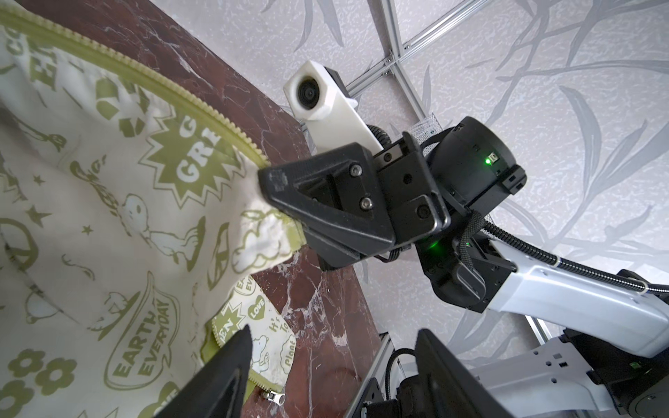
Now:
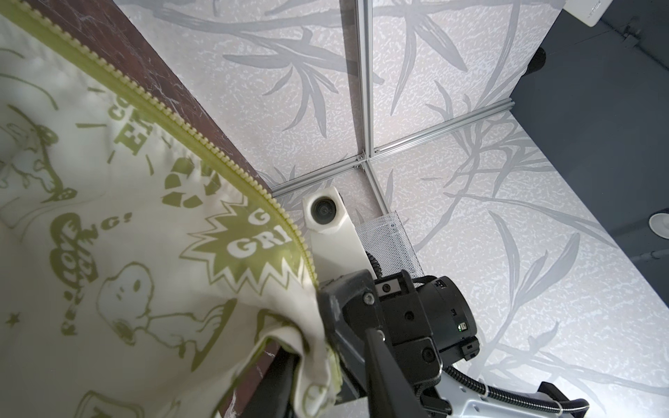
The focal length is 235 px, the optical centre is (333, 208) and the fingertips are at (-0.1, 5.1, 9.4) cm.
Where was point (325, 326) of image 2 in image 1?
[265, 198]
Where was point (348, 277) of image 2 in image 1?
[322, 153]
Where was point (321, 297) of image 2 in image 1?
[261, 174]
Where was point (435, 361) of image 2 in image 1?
[429, 216]
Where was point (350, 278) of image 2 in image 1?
[323, 153]
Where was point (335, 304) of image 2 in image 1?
[278, 176]
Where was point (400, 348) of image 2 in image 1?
[395, 211]
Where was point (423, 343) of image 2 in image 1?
[418, 201]
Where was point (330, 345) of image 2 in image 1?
[285, 212]
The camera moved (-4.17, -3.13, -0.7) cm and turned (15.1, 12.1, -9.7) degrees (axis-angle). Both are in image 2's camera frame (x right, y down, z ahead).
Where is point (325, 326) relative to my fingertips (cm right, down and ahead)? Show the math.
In image 1: (265, 198)
Lens distortion: small
Corrected for the turn = (265, 198) rotated by (-15.1, -12.1, 9.7) degrees = (202, 245)
Parallax in x = 202 − 325 = -123 px
Pixels from centre = 202 − 333 = -131 px
Depth = (focal length × move right − pixels from centre × move ahead) / parallax = (235 × (-4.17) − (-131) × (-0.7)) / (-123) = (-979.95 − 91.7) / (-123) = -1071.65 / (-123) = 8.7 cm
Right of the camera ≈ -0.3 cm
Down from the camera ≈ 4.1 cm
Offset = (right, down, depth) − fingertips = (-0.3, 4.1, 8.7) − (-0.1, 5.1, 9.4) = (-0.2, -1.0, -0.7) cm
Would closing now pinch that exact spot? maybe
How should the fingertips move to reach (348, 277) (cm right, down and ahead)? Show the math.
In image 1: (322, 153)
Lens distortion: small
Corrected for the turn = (322, 153) rotated by (-15.1, -12.1, 9.7) degrees = (276, 210)
Parallax in x = 276 − 348 = -72 px
Pixels from centre = 276 − 333 = -57 px
Depth = (focal length × move right − pixels from centre × move ahead) / parallax = (235 × (-4.17) − (-57) × (-0.7)) / (-72) = (-979.95 − 39.9) / (-72) = -1019.85 / (-72) = 14.2 cm
Right of the camera ≈ 0.9 cm
Down from the camera ≈ 3.9 cm
Offset = (right, down, depth) − fingertips = (0.9, 3.9, 14.2) − (-0.1, 5.1, 9.4) = (1.0, -1.2, 4.8) cm
Would closing now pinch that exact spot? no
